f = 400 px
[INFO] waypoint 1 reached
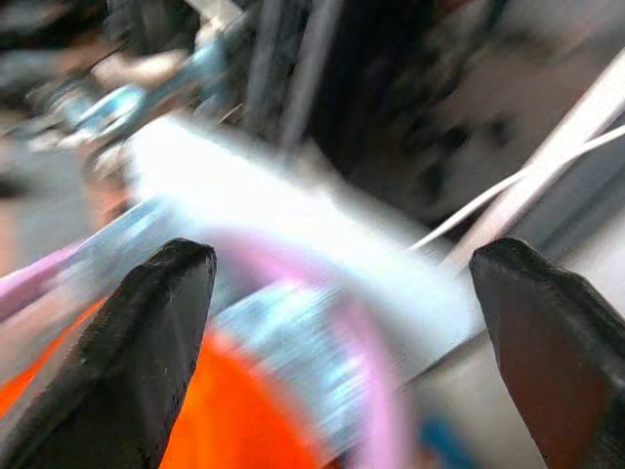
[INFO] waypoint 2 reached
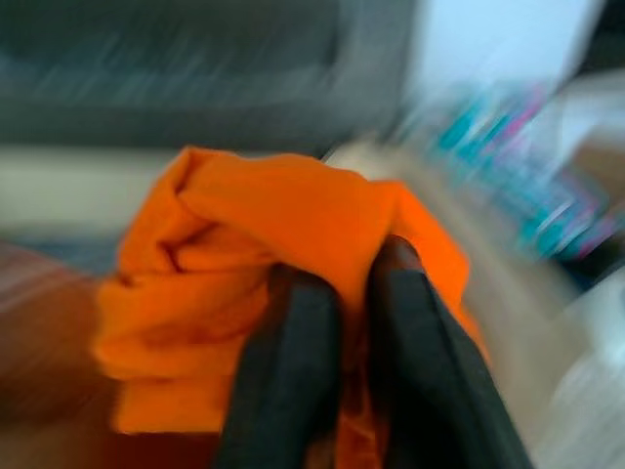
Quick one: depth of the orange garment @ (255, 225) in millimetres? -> 81
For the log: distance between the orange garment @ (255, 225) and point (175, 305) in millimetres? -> 32
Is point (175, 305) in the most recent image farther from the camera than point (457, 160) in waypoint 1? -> No
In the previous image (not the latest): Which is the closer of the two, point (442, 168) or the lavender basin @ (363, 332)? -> lavender basin @ (363, 332)
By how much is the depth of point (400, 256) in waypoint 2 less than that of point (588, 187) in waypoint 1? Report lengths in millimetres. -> 480
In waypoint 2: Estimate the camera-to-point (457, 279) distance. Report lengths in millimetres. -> 109
